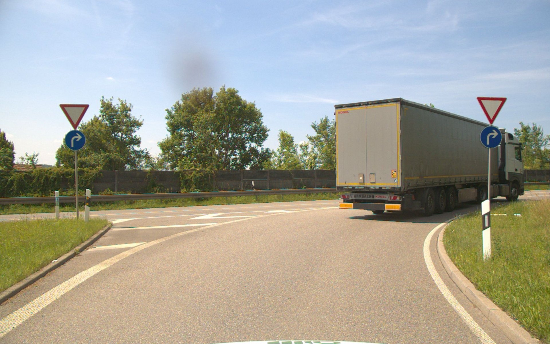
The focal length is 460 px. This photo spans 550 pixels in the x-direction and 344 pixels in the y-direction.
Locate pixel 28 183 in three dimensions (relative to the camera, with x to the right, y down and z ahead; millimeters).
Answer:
(-13006, 713, 23996)

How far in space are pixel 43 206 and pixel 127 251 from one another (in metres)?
17.0

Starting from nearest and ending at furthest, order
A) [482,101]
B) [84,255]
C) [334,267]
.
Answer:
[334,267] < [84,255] < [482,101]

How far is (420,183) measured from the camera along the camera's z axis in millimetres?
16534

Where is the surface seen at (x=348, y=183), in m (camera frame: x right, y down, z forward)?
(2.43, 0.46, 16.30)

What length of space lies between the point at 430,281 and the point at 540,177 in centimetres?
5174

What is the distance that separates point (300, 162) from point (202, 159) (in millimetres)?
10267

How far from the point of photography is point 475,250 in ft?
27.3

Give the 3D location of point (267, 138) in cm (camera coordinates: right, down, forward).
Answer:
(-108, -265, 4199)

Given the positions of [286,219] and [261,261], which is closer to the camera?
[261,261]

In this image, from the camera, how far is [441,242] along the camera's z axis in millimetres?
10022

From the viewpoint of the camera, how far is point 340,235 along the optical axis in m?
11.8

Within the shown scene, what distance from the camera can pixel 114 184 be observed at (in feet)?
86.6

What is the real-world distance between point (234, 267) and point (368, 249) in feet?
10.7

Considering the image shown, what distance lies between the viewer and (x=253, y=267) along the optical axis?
7.57 metres

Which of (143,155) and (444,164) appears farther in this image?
(143,155)

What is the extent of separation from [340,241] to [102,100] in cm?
3230

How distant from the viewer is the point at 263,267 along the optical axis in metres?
7.61

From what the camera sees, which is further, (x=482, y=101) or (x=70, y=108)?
(x=70, y=108)

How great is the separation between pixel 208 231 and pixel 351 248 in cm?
478

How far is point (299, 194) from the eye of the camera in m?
32.4

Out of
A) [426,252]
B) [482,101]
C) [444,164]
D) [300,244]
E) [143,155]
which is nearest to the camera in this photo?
[426,252]

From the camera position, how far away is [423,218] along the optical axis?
16.7 m
